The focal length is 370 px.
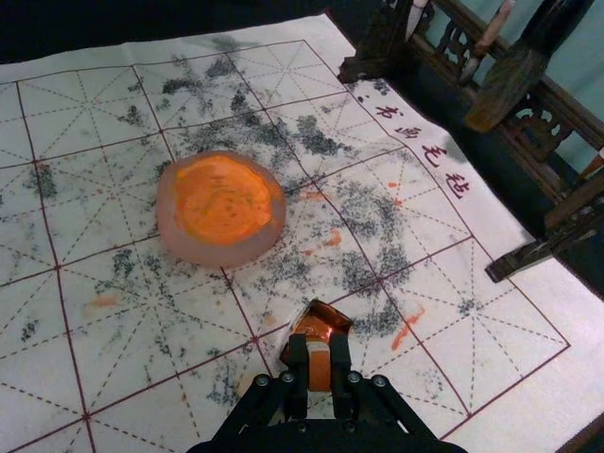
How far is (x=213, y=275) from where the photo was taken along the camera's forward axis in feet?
0.834

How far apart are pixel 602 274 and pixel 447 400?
0.181m

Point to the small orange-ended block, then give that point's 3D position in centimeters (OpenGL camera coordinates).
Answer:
[319,376], at (0.7, -6.3, -15.4)

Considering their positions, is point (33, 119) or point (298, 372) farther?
point (33, 119)

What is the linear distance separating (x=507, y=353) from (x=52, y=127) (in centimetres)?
39.0

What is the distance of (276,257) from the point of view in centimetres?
26.7

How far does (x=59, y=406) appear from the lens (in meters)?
0.198

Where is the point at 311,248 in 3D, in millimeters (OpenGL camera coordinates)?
(7, -16, -274)

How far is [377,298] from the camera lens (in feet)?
0.858

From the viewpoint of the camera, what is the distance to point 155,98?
341 mm

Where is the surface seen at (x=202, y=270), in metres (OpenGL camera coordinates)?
(-0.068, -0.030, -0.256)

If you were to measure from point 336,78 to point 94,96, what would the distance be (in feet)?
0.779

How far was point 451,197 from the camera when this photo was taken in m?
0.319

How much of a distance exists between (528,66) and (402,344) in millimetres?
202

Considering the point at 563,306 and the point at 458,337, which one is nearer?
the point at 458,337

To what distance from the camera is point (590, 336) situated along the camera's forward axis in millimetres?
264

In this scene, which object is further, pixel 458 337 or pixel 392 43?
pixel 392 43

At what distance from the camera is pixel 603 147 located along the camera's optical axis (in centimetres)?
22.8
